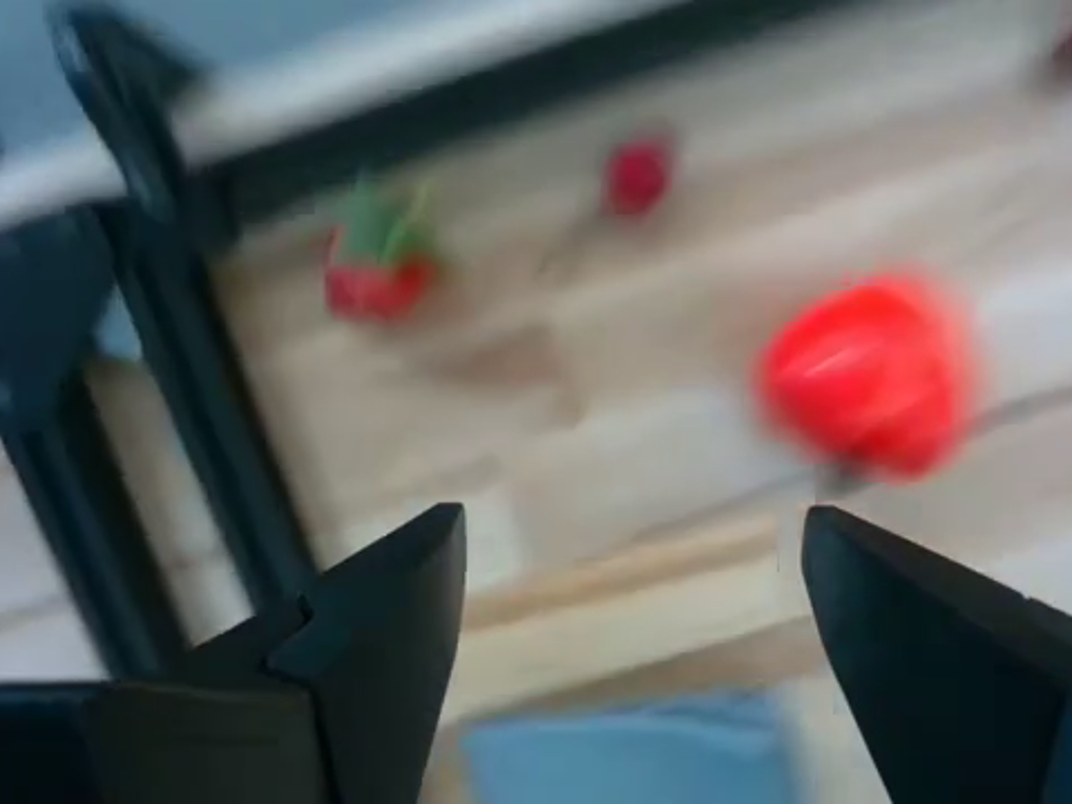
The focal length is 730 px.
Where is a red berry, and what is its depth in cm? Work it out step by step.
Location: (642, 159)
Endpoints: (638, 139), (638, 215)
Size in the image = 215 − 139 = 76 px
Physical size ≈ 2.4 cm
Depth = focal length × physical size / size in the image = 730 × 2.4 / 76 = 23.1 cm
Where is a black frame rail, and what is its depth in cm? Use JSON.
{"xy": [16, 286], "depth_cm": 21.9}
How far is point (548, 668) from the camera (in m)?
0.258
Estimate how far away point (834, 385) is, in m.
0.195
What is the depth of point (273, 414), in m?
0.248
